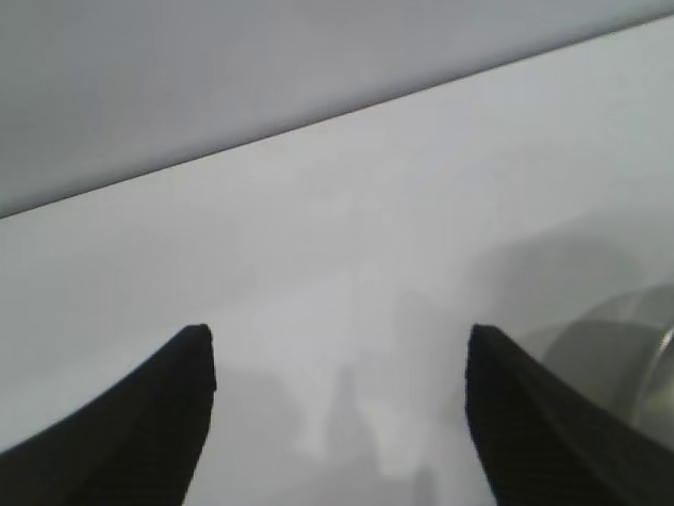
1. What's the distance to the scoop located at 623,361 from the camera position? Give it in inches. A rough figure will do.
About 12 inches
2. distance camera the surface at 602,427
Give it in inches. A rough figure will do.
About 3 inches
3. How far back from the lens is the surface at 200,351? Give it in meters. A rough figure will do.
About 0.11 meters
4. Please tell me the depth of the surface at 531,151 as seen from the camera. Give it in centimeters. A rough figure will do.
About 35 centimeters
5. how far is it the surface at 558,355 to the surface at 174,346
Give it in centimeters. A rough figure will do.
About 25 centimeters
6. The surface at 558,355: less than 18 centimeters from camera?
No
